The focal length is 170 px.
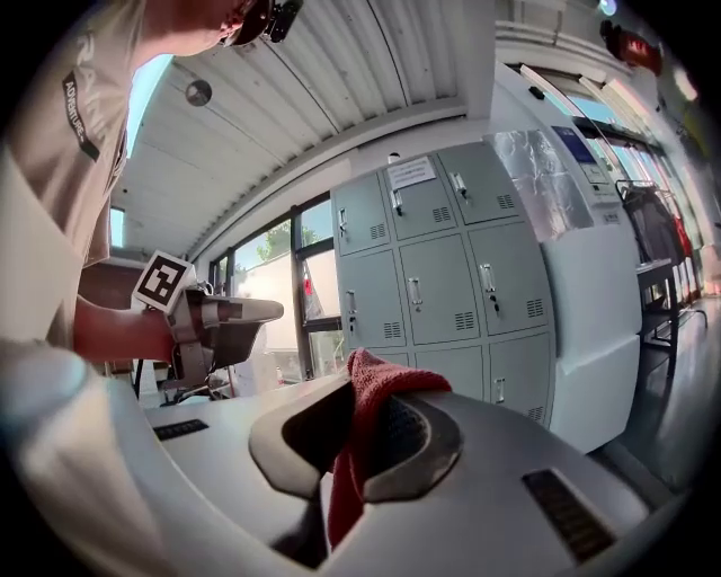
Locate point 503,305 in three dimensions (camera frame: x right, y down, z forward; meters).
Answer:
(0.539, 0.065, 0.544)

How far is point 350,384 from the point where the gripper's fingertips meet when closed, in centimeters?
1.3

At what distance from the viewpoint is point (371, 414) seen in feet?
0.260

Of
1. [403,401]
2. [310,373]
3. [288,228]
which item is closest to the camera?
[403,401]

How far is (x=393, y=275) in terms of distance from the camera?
0.723 meters

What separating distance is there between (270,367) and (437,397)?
5.767ft

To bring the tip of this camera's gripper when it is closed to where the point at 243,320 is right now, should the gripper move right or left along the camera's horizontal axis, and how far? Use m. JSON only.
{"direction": "left", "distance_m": 0.139}

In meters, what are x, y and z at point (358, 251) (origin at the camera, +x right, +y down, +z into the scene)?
(-0.018, -0.177, 0.799)

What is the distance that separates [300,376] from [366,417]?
198.0 centimetres

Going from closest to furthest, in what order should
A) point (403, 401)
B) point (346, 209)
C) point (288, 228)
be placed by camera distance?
point (403, 401), point (346, 209), point (288, 228)

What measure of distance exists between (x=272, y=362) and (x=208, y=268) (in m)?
2.909

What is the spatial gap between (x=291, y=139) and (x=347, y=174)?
0.715 meters

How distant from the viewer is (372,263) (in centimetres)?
76.7

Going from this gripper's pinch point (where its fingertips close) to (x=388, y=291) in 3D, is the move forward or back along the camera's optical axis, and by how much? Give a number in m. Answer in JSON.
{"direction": "forward", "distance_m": 0.620}

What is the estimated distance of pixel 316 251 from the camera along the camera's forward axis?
6.006ft

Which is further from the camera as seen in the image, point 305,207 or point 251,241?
point 251,241

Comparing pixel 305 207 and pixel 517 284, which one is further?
pixel 305 207

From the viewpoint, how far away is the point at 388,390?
0.258 ft

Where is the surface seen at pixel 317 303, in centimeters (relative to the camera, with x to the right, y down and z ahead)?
(-49.1, 16.0, 180.2)

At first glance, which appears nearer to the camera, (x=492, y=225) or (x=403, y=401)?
(x=403, y=401)

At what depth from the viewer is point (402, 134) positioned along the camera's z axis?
1.275 m

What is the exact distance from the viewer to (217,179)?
1.507 metres

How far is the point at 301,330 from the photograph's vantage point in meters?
1.745

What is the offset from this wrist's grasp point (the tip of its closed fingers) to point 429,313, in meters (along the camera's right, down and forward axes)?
(0.276, 0.046, 0.544)

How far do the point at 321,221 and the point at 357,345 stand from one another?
1.630 meters

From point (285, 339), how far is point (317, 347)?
455 mm

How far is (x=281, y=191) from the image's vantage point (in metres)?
1.761
